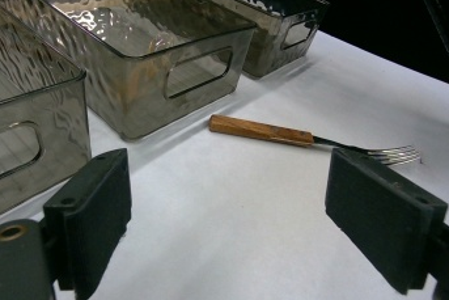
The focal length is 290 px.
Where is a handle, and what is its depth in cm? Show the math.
Location: (224, 125)
Endpoints: (209, 122), (312, 140)
Size in pixels = sqrt((312 - 209)**2 + (140 - 122)**2) = 105 px
True size ~ 9.9 cm
Depth = focal length * true size / size in pixels = 290 * 9.9 / 105 = 27.3 cm
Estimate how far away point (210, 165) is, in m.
0.23
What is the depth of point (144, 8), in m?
0.38
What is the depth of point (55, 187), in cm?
18.9
